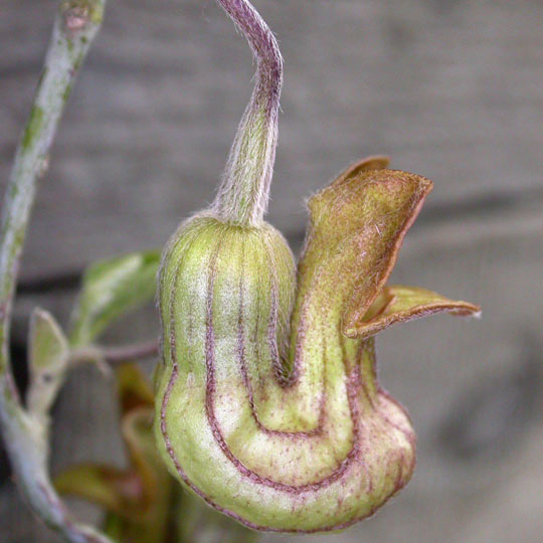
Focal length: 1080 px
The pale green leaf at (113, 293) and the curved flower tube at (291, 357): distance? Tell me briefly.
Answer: Somewhere around 0.031 metres.
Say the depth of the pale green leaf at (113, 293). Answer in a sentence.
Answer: That's 0.118 metres.
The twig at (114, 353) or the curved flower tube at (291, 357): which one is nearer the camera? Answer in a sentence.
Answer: I'd say the curved flower tube.
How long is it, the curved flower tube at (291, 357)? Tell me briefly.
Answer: 0.031 metres end to end.
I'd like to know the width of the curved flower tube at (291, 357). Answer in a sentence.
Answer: It's about 0.021 metres across.
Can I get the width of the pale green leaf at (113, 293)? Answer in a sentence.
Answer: That'd be about 0.006 metres.
